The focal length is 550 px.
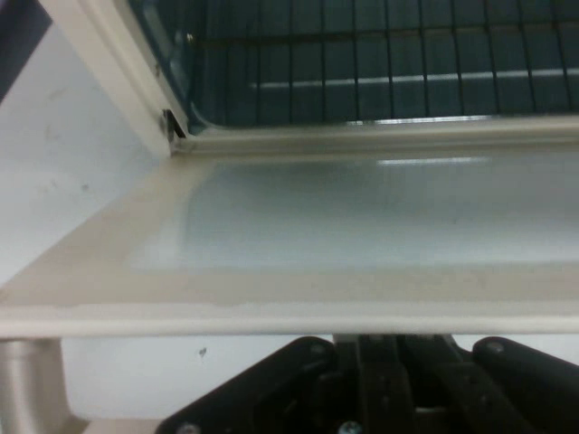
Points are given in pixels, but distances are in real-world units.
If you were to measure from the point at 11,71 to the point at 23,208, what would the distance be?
0.129 meters

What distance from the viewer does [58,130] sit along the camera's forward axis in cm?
44.6

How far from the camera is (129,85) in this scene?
0.882 ft

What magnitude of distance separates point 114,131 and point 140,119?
0.471ft

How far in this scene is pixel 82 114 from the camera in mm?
446

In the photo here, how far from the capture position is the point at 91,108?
0.447m

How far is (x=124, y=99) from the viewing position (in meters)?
0.279

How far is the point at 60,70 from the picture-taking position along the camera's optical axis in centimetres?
46.7

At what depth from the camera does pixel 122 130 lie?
0.432 meters

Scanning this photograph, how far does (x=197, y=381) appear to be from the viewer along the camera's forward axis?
1.191ft

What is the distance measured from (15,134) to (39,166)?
39mm

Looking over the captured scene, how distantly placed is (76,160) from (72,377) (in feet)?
0.542

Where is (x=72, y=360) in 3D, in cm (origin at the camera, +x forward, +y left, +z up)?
(37.7, 14.8, -9.9)

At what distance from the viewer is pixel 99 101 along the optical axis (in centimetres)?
44.8

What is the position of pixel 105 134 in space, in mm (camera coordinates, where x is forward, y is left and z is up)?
(433, 145, 65)

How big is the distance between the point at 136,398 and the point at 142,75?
21.5cm

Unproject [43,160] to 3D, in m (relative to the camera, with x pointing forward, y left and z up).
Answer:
(0.438, 0.195, 0.044)

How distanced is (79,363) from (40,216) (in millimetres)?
121
